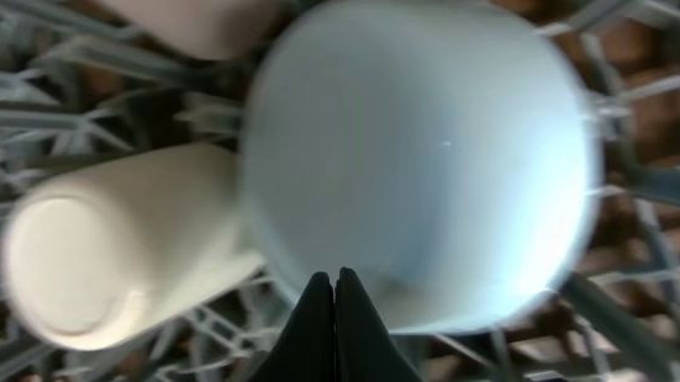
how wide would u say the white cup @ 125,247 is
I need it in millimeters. Around 56 mm.
